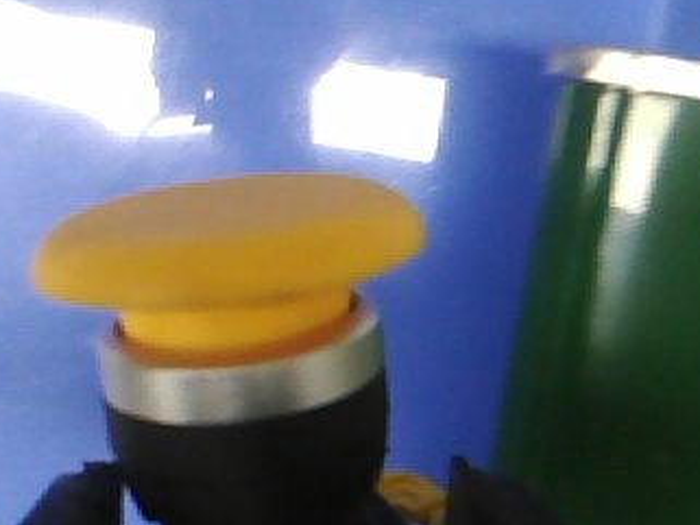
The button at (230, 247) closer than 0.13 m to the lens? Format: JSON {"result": true}
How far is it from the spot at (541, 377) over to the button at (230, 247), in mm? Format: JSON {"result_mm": 105}
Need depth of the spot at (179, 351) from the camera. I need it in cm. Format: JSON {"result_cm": 10.7}
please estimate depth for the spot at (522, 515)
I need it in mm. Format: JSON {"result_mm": 108}
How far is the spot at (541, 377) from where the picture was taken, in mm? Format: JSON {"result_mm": 197}
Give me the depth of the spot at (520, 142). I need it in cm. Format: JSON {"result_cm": 24.0}
